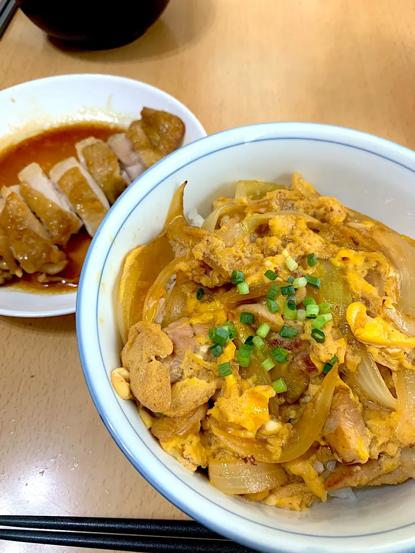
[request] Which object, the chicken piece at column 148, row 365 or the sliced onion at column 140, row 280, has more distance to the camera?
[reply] The sliced onion.
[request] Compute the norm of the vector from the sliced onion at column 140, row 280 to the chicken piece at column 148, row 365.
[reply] 4.8 centimeters.
